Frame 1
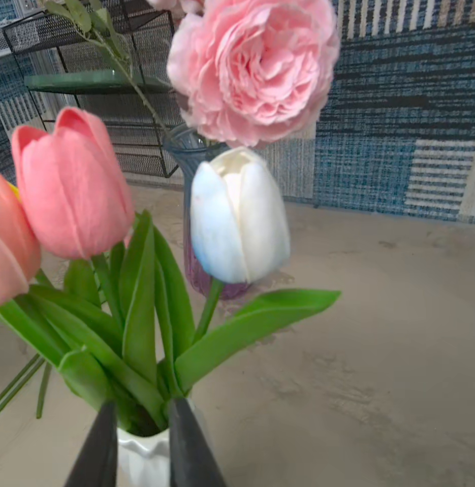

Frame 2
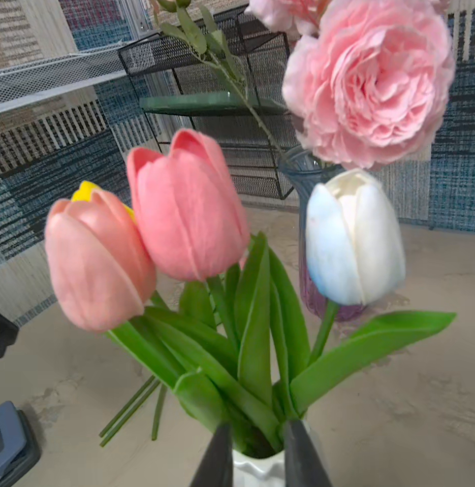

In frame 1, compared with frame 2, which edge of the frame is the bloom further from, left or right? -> right
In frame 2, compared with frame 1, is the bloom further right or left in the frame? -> right
